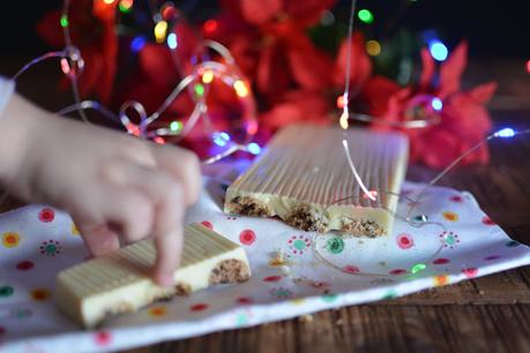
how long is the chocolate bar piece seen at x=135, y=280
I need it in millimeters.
87 millimeters

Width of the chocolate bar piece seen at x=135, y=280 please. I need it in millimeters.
27 millimeters

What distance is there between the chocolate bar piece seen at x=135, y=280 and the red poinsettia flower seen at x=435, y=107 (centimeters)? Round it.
30 centimeters

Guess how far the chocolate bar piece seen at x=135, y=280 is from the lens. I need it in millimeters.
504 millimeters

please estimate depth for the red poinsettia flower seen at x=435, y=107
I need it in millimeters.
738 millimeters

